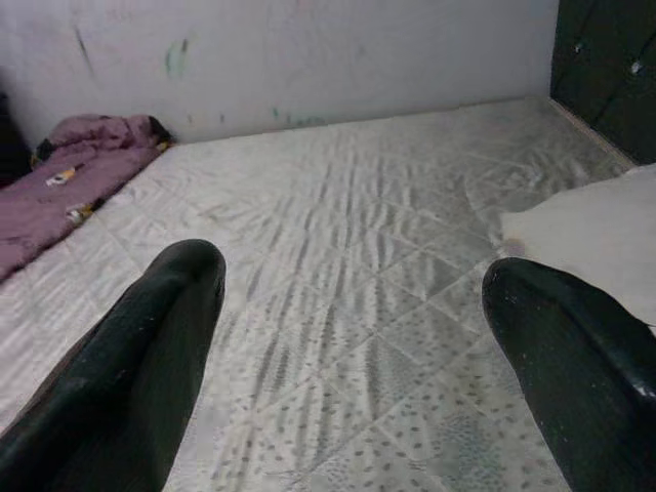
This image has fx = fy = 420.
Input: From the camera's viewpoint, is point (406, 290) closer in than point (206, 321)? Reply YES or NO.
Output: NO
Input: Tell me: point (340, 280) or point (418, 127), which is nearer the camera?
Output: Point (340, 280)
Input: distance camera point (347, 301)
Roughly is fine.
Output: Roughly 0.63 m
